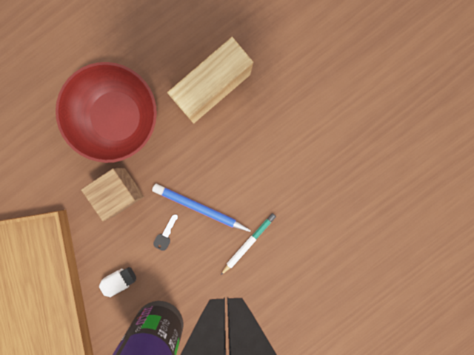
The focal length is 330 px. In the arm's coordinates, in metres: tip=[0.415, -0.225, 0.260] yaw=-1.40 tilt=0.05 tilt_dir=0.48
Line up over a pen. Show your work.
Pen: pixel (198, 207)
Spot straight below the gripper: (227, 212)
Offset right in the image ~ -0.036 m
Offset up in the image ~ 0.009 m
Image right, in the arm's axes = (cos(yaw), sin(yaw)) = (cos(-1.40), sin(-1.40)) = (0.170, -0.985)
Image up, in the arm's axes = (-sin(yaw), cos(yaw)) = (0.985, 0.170)
Move = offset right * image right + offset up * image up = -0.036 * (0.170, -0.985) + 0.009 * (0.985, 0.170) = (0.003, 0.037) m
New position = tip + move = (0.415, -0.225) + (0.003, 0.037) = (0.418, -0.188) m
Length of the move = sqrt(0.003**2 + 0.037**2) = 0.037 m
Lined up before moving (within 0.02 m)? 0.037 >= 0.02, so no
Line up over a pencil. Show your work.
Pencil: pixel (249, 242)
Spot straight below the gripper: (227, 212)
Offset right in the image ~ 0.027 m
Offset up in the image ~ -0.037 m
Image right, in the arm's axes = (cos(yaw), sin(yaw)) = (cos(-1.40), sin(-1.40)) = (0.170, -0.985)
Image up, in the arm's axes = (-sin(yaw), cos(yaw)) = (0.985, 0.170)
Move = offset right * image right + offset up * image up = 0.027 * (0.170, -0.985) + (-0.037) * (0.985, 0.170) = (-0.032, -0.033) m
New position = tip + move = (0.415, -0.225) + (-0.032, -0.033) = (0.383, -0.258) m
Length of the move = sqrt((-0.032)**2 + (-0.033)**2) = 0.046 m
Lined up before moving (within 0.02 m)? 0.046 >= 0.02, so no
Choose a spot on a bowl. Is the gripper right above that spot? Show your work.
Bowl: pixel (106, 112)
Spot straight below the gripper: (227, 212)
Offset right in the image ~ -0.144 m
Offset up in the image ~ 0.128 m
Image right, in the arm's axes = (cos(yaw), sin(yaw)) = (cos(-1.40), sin(-1.40)) = (0.170, -0.985)
Image up, in the arm's axes = (-sin(yaw), cos(yaw)) = (0.985, 0.170)
Move = offset right * image right + offset up * image up = -0.144 * (0.170, -0.985) + 0.128 * (0.985, 0.170) = (0.102, 0.164) m
New position = tip + move = (0.415, -0.225) + (0.102, 0.164) = (0.517, -0.061) m
Length of the move = sqrt(0.102**2 + 0.164**2) = 0.193 m
Lined up (within 0.02 m)? 0.193 >= 0.02, so no
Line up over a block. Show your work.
Block: pixel (112, 193)
Spot straight below the gripper: (227, 212)
Offset right in the image ~ -0.128 m
Offset up in the image ~ 0.031 m
Image right, in the arm's axes = (cos(yaw), sin(yaw)) = (cos(-1.40), sin(-1.40)) = (0.170, -0.985)
Image up, in the arm's axes = (-sin(yaw), cos(yaw)) = (0.985, 0.170)
Move = offset right * image right + offset up * image up = -0.128 * (0.170, -0.985) + 0.031 * (0.985, 0.170) = (0.009, 0.131) m
New position = tip + move = (0.415, -0.225) + (0.009, 0.131) = (0.424, -0.094) m
Length of the move = sqrt(0.009**2 + 0.131**2) = 0.131 m
Lined up before moving (within 0.02 m)? 0.131 >= 0.02, so no
